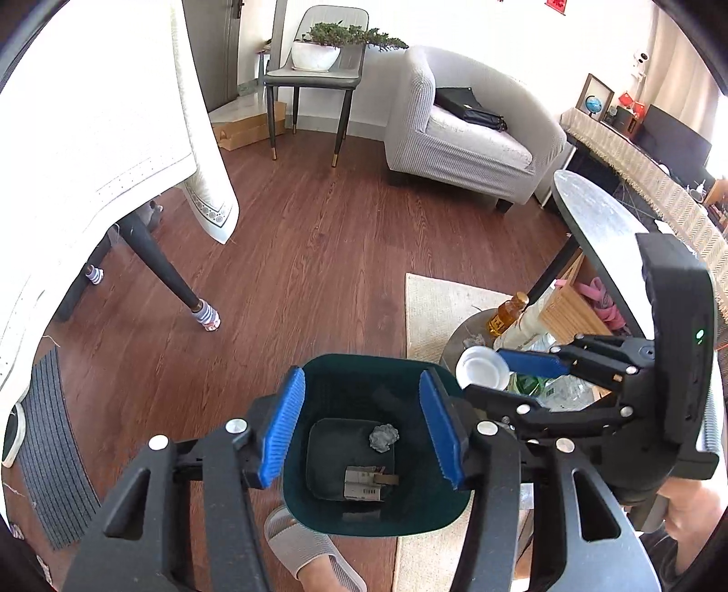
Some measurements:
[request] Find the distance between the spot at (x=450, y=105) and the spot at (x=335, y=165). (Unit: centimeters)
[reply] About 61.6 cm.
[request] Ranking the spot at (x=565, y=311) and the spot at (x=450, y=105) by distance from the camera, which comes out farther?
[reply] The spot at (x=450, y=105).
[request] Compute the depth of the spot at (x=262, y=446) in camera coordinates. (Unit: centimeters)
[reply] About 7.1 cm.
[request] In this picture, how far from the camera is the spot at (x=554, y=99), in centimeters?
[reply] About 104.0 cm.
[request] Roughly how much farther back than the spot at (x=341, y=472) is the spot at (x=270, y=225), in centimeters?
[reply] About 40.2 cm.
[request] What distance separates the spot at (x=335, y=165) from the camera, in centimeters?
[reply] About 119.2 cm.
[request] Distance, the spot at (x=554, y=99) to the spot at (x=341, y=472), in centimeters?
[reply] About 206.3 cm.
